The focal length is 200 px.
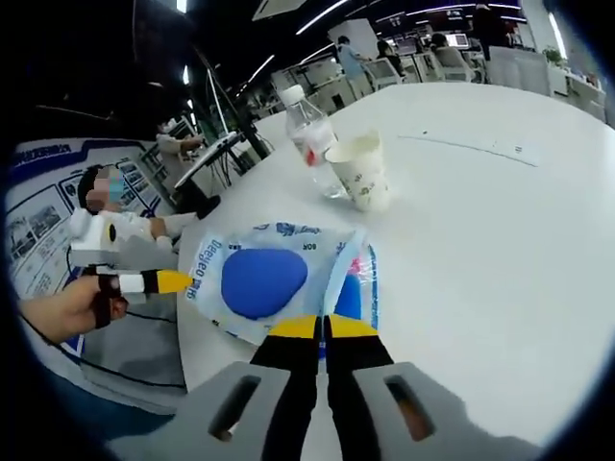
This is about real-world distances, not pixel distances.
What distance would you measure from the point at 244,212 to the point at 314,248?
0.31m

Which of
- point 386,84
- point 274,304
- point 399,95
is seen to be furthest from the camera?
point 386,84

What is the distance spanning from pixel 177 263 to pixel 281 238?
1.400 ft

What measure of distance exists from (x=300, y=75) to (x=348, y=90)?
1748 mm

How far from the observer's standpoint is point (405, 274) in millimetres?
178

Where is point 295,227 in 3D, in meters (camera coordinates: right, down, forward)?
(-0.023, 0.002, 0.212)

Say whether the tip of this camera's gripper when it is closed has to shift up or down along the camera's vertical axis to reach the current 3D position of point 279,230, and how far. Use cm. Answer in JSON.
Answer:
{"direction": "up", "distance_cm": 5.0}

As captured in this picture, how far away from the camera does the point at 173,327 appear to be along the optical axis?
0.27 metres

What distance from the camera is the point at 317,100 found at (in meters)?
4.23

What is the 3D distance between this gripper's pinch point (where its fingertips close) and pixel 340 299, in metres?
0.06

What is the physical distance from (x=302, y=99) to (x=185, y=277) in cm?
26.9

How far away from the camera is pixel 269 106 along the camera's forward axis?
465.9 centimetres

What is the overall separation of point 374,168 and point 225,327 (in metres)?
0.24

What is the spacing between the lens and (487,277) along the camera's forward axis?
0.13 metres

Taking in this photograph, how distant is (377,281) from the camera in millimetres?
187

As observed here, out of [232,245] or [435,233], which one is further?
[232,245]

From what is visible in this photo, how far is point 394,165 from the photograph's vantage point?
31.0 cm

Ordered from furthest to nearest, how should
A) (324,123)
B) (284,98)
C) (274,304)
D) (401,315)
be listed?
(324,123) → (284,98) → (274,304) → (401,315)

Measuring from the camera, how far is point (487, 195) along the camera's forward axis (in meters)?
0.18

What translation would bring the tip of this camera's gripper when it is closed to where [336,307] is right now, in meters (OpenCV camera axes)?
(0.006, 0.020, 0.046)

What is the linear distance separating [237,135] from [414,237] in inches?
25.47

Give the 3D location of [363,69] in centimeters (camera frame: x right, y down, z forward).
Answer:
(78.3, -263.3, 263.9)

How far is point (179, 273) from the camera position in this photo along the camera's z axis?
19.7cm

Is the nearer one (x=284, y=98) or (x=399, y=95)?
(x=284, y=98)

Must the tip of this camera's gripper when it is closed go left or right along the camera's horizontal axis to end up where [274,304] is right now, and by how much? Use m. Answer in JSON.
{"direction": "left", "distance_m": 0.051}

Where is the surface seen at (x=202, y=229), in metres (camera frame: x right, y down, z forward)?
(-0.330, 0.012, 0.516)

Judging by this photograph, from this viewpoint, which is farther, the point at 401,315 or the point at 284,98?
the point at 284,98
